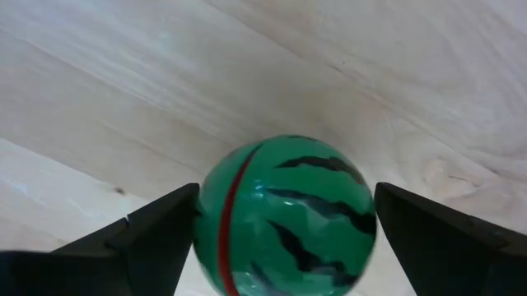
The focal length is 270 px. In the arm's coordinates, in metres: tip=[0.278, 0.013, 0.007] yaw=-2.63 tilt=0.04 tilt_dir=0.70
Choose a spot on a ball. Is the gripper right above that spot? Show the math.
Ball: pixel (286, 223)
Where the gripper would land: (290, 196)
Gap right in the picture ~ -0.003 m
Gap up in the picture ~ 0.009 m (measured parallel to the ground, though from here the point appears below the landing spot)
Picture right, in the arm's axes = (cos(yaw), sin(yaw)) = (cos(-2.63), sin(-2.63)) = (-0.872, -0.490)
Picture up, in the arm's axes = (-sin(yaw), cos(yaw)) = (0.490, -0.872)
Move = gap right * picture right + gap up * picture up = -0.003 * (-0.872, -0.490) + 0.009 * (0.490, -0.872) = (0.007, -0.006) m
Goal = tip + move = (0.278, 0.013) + (0.007, -0.006) = (0.285, 0.007) m
Length of the move = sqrt(0.007**2 + (-0.006)**2) = 0.009 m
Lined up (within 0.02 m)? 0.009 < 0.02, so yes
